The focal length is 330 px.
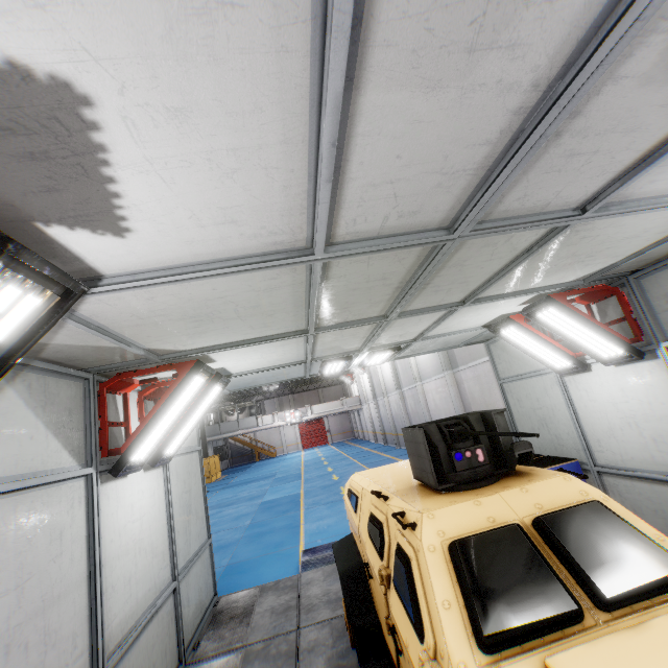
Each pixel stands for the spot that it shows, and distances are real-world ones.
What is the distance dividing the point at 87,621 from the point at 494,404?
12.4 meters

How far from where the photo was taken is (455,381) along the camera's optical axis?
14930 millimetres

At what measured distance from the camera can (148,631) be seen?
4.18 metres

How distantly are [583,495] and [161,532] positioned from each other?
17.6ft

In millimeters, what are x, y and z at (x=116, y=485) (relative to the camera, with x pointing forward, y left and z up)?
(4059, 2644, -1845)

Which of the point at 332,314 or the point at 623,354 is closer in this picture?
the point at 332,314

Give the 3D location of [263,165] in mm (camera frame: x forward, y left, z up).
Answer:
(1511, 319, 762)

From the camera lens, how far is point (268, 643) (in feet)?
16.0

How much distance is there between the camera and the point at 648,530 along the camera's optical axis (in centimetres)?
222

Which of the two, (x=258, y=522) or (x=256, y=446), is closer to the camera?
(x=258, y=522)

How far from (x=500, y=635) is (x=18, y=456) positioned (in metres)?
3.67

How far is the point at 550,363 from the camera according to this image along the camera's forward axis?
630 centimetres

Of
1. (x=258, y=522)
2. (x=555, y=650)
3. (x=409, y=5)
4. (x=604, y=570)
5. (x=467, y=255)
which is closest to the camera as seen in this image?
(x=409, y=5)

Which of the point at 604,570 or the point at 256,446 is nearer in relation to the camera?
the point at 604,570

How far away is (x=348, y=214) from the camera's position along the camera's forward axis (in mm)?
2016

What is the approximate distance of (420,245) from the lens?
2.50 metres

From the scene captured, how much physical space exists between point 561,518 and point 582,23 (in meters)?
2.67

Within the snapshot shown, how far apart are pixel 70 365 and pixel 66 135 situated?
327 centimetres

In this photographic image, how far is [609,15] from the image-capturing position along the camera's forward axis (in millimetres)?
1187

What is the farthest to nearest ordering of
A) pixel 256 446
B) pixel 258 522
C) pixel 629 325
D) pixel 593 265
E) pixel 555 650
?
pixel 256 446 → pixel 258 522 → pixel 629 325 → pixel 593 265 → pixel 555 650

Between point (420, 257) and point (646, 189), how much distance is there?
1.72m

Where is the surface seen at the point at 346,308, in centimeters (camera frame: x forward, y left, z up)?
(374, -13, 29)

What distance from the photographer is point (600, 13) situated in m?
1.17
